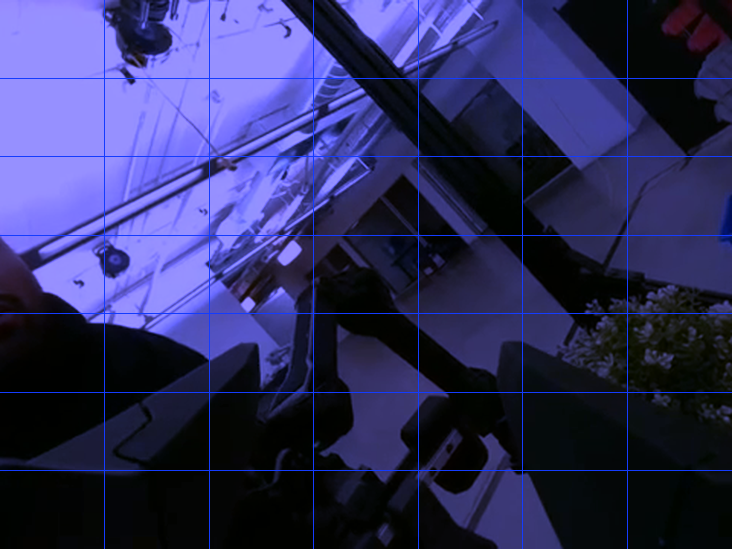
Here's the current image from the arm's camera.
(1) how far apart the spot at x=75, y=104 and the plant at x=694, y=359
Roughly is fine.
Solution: Around 3.3 m
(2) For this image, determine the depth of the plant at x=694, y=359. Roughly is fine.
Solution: Around 0.4 m
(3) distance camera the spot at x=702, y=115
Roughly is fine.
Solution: Around 4.2 m
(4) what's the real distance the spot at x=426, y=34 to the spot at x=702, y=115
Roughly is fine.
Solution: Around 2.6 m
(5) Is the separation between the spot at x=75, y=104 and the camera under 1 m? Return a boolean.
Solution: False
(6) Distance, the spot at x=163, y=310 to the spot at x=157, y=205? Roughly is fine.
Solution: Around 2.5 m
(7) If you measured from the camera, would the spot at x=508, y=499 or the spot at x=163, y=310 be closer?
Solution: The spot at x=508, y=499
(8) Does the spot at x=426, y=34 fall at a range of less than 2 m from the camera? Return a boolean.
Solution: False
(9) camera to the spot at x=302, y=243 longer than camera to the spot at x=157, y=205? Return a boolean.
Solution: True
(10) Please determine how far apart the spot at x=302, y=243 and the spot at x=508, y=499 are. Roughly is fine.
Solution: Around 3.8 m
